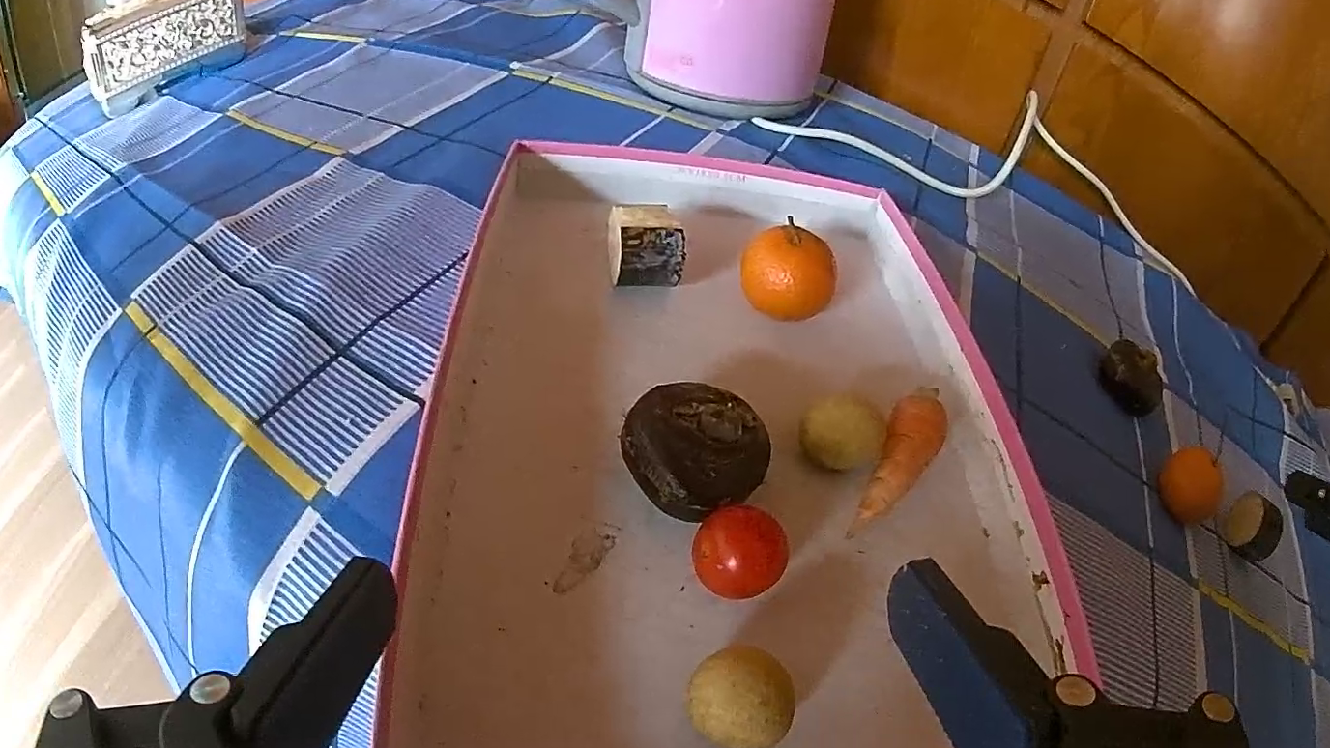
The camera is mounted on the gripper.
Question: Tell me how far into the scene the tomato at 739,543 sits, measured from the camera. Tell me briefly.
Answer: In camera coordinates, the tomato at 739,543 has a depth of 14.5 cm.

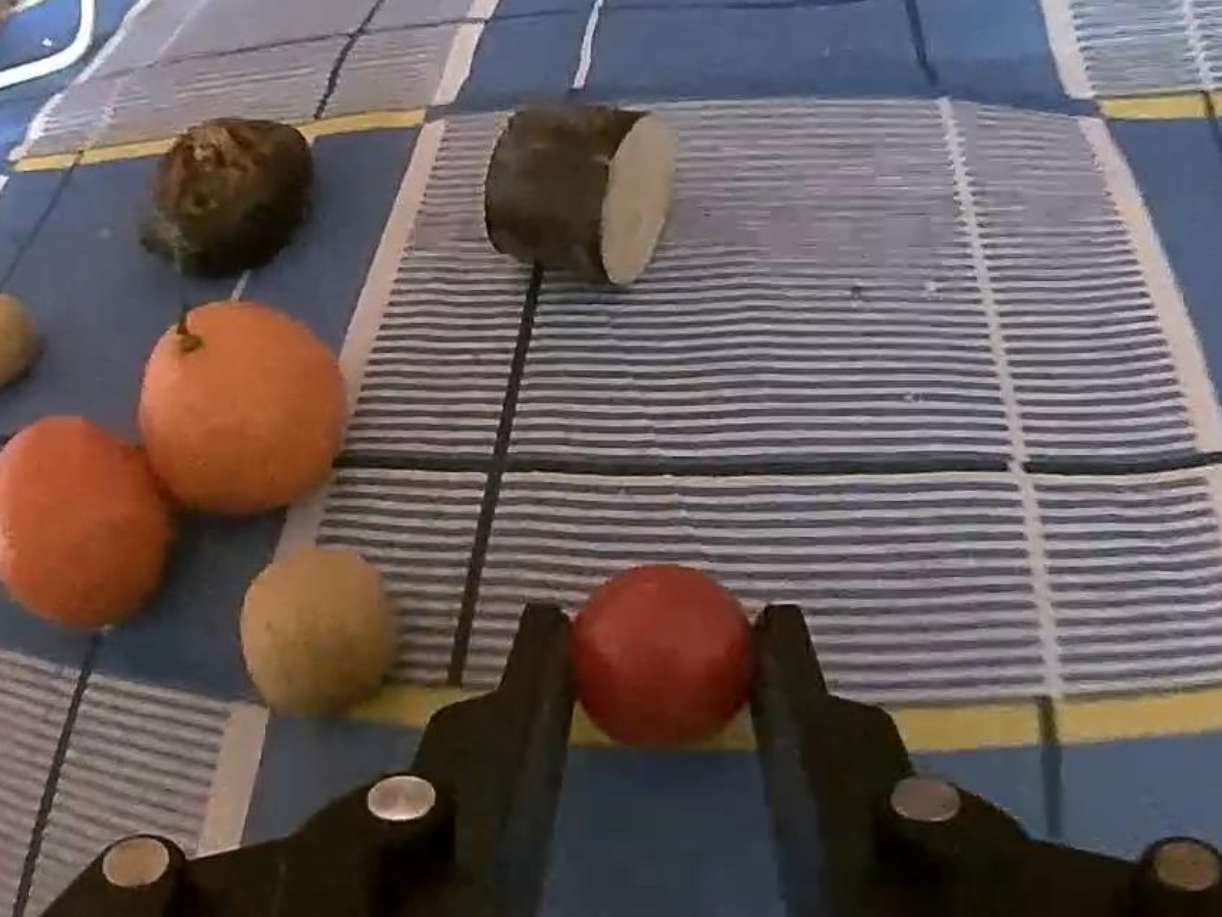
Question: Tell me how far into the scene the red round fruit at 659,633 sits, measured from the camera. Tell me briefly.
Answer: In camera coordinates, the red round fruit at 659,633 has a depth of 10.6 cm.

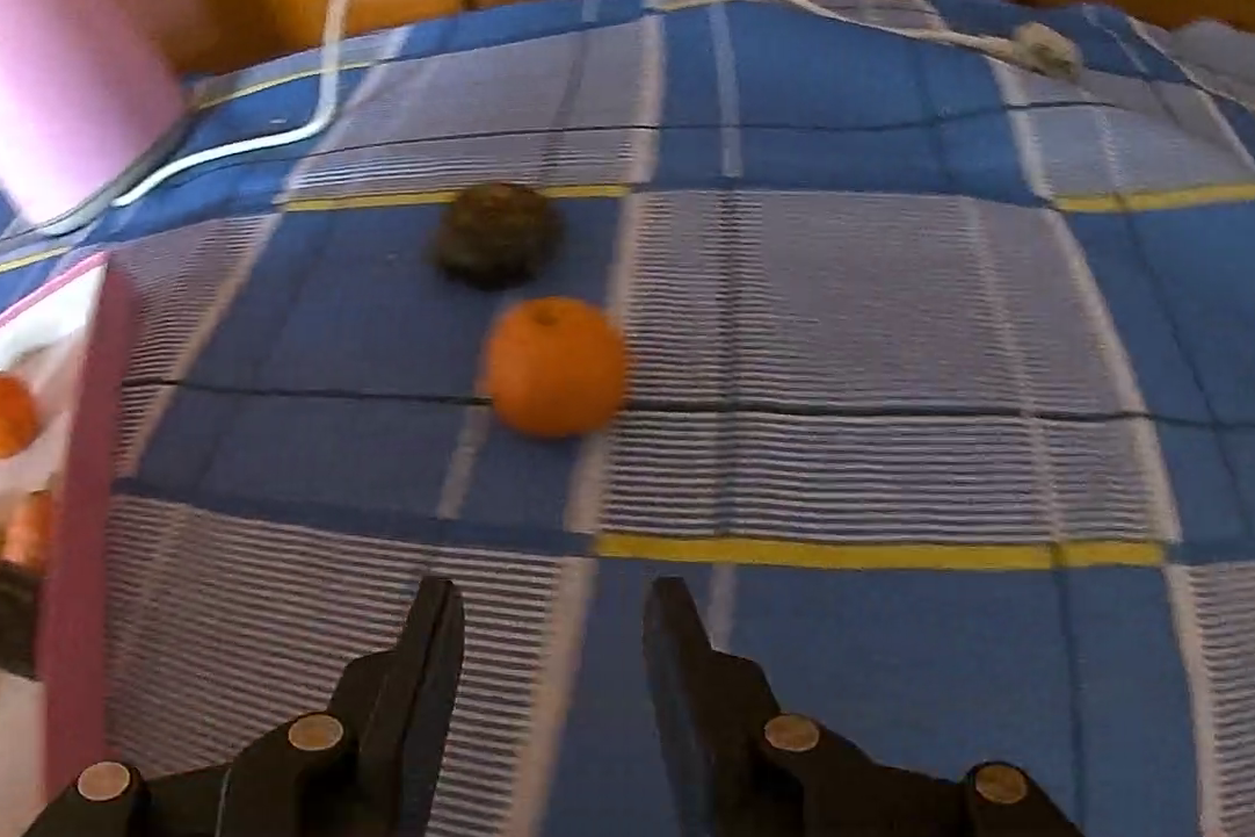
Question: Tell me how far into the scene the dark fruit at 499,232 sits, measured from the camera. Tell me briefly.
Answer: In camera coordinates, the dark fruit at 499,232 has a depth of 24.5 cm.

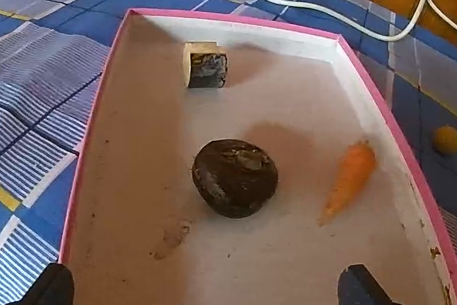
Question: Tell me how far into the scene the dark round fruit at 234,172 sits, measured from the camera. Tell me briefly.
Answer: In camera coordinates, the dark round fruit at 234,172 has a depth of 16.6 cm.

